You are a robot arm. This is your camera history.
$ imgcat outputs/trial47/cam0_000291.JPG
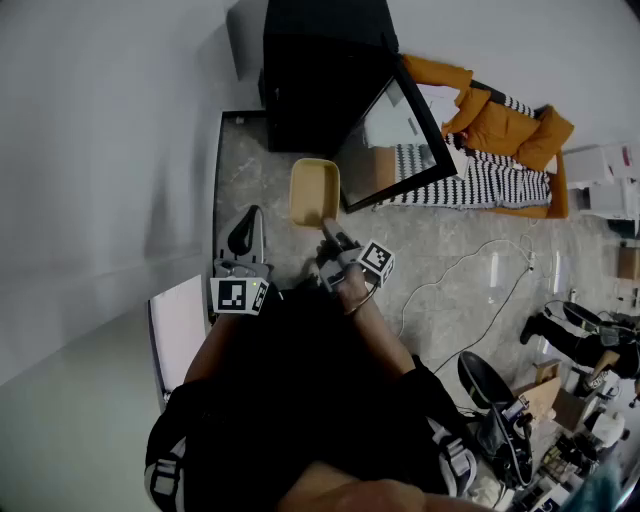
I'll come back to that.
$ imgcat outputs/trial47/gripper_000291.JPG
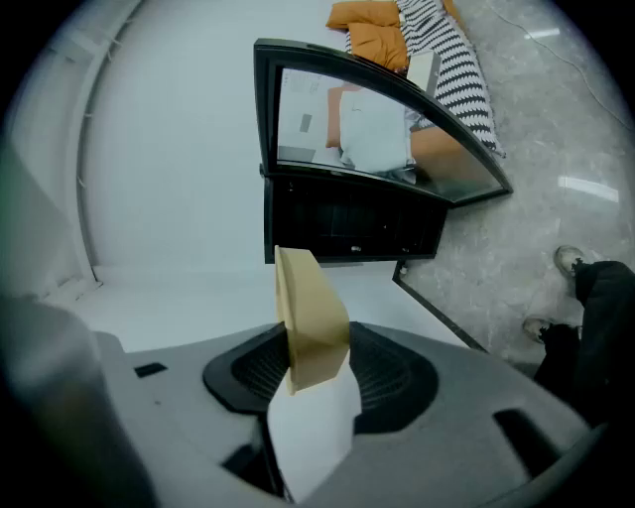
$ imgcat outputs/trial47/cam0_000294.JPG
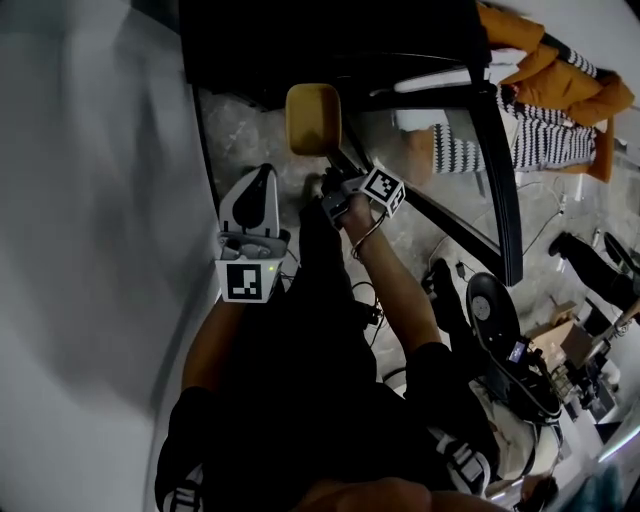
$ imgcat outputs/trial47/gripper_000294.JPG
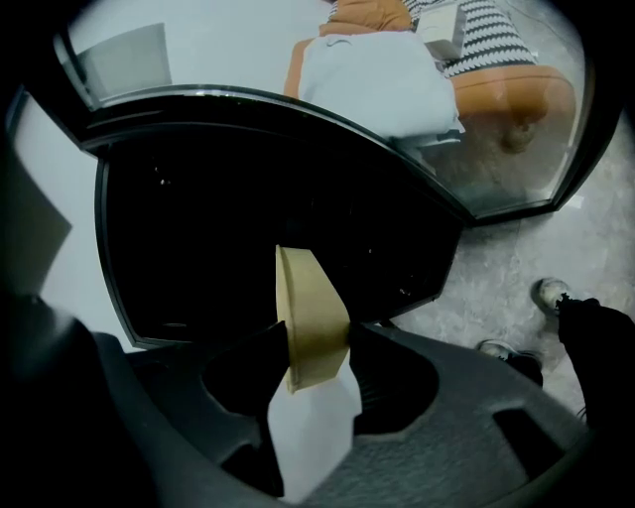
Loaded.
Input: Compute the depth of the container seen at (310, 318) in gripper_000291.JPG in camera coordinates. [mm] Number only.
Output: 105
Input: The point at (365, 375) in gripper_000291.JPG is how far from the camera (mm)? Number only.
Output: 86
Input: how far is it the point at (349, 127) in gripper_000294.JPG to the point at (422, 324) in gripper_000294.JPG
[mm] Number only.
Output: 899
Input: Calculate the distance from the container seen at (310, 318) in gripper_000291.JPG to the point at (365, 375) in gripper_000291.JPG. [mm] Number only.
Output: 58
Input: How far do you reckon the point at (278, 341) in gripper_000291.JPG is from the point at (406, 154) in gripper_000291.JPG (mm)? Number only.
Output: 663
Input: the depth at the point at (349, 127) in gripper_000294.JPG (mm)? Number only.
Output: 149
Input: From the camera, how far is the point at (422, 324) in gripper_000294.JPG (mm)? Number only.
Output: 654
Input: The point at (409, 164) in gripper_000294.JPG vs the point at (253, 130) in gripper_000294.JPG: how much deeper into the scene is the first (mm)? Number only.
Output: 85
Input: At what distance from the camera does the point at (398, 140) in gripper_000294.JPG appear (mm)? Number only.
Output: 198
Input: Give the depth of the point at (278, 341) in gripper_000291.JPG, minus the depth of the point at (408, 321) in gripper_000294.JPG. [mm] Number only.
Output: -630
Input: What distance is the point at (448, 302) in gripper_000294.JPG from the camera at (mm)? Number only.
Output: 557
